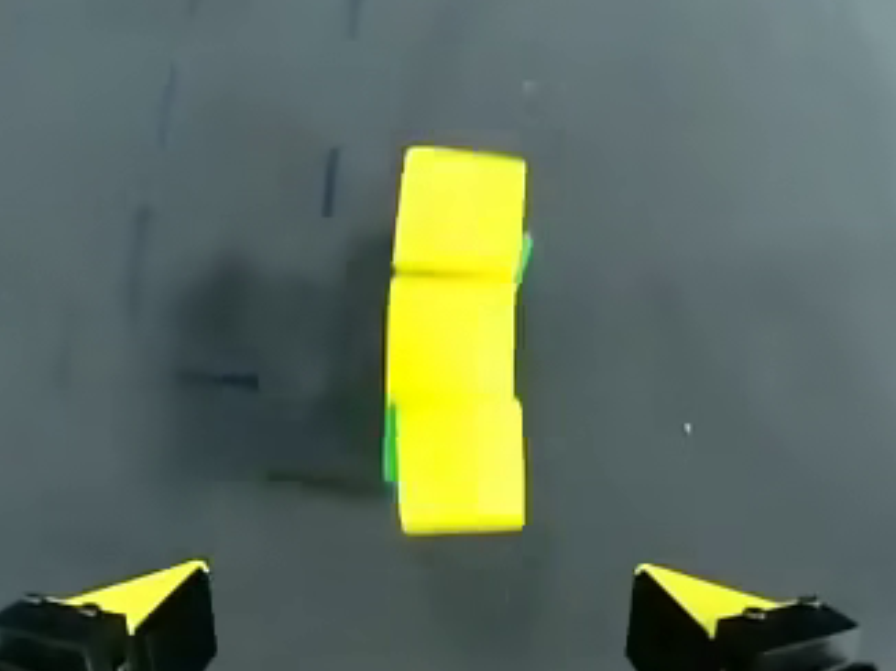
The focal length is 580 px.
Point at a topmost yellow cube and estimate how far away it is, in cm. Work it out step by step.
Position in the image: (460, 213)
Opposite edges: (400, 207), (523, 218)
Size in the image = √((523 − 400)² + (218 − 207)²) = 123 px
True size ≈ 3.1 cm
Depth = focal length × true size / size in the image = 580 × 3.1 / 123 = 14.6 cm
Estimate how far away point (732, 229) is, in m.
0.227
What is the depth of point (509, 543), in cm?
22.3
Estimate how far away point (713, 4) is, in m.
0.232
